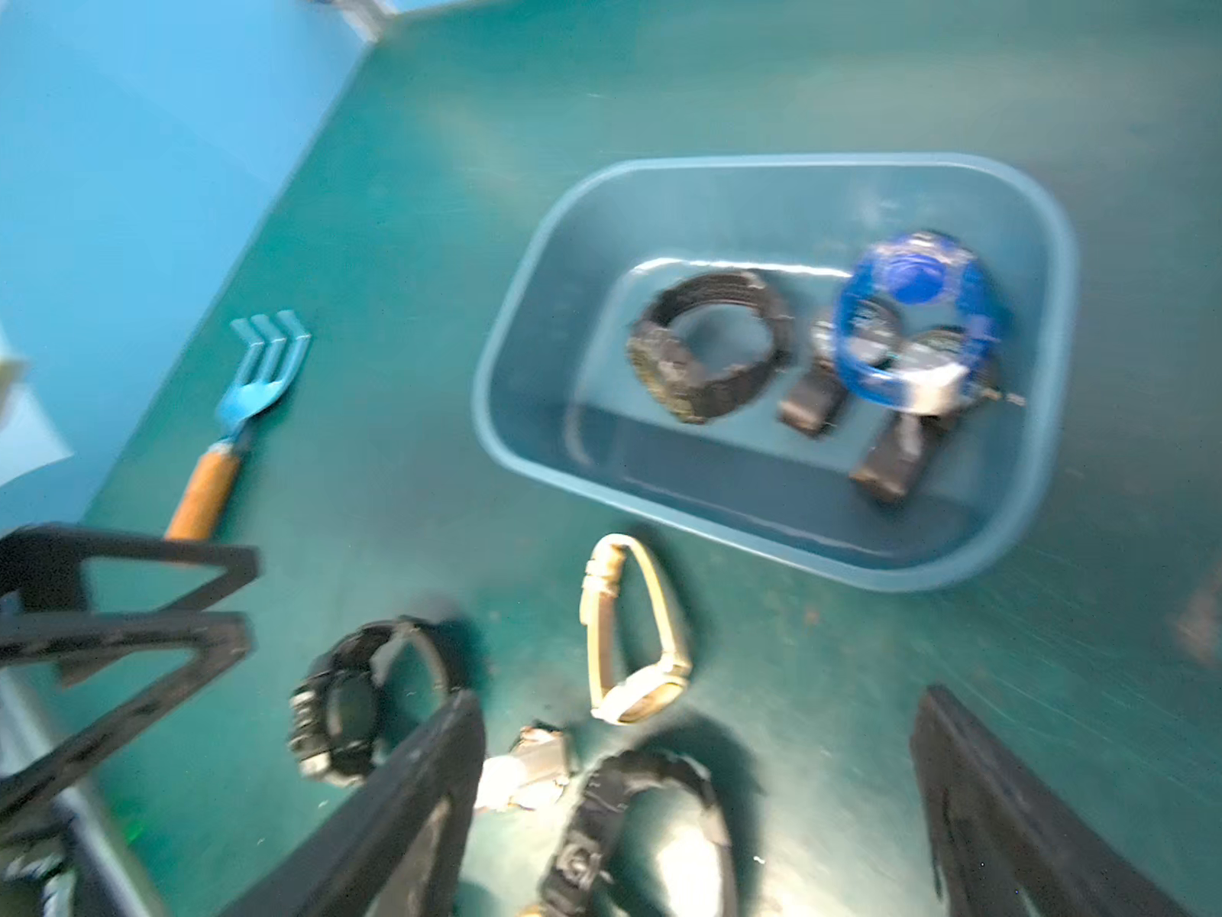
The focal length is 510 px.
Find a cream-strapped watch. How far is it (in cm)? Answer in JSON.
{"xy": [632, 701], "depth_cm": 21.6}
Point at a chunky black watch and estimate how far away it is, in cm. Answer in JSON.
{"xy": [697, 393], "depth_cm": 24.5}
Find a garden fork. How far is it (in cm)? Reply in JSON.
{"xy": [254, 390], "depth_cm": 44.4}
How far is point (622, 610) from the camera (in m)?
0.27
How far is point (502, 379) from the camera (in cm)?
26.7
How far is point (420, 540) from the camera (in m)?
0.33
